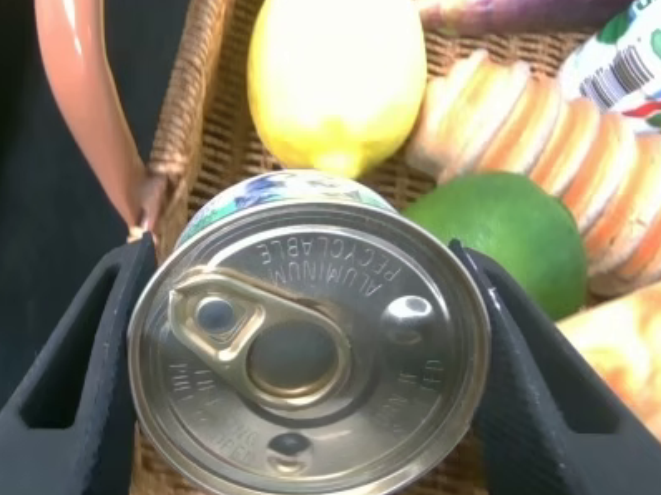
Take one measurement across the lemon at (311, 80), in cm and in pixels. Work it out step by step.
True span ≈ 6.0 cm
Edge pixels: (248, 80), (425, 80)
Span in the image = 425 − 248 = 177 px
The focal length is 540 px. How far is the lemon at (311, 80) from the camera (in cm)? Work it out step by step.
Distance from the camera = focal length × true span / span in the image = 540 × 6.0 / 177 = 18.3 cm
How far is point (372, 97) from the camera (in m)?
0.173
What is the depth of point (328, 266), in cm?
10.0
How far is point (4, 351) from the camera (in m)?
0.199
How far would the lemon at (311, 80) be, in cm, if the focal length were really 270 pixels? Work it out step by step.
Distance from the camera = focal length × true span / span in the image = 270 × 6.0 / 177 = 9.2 cm
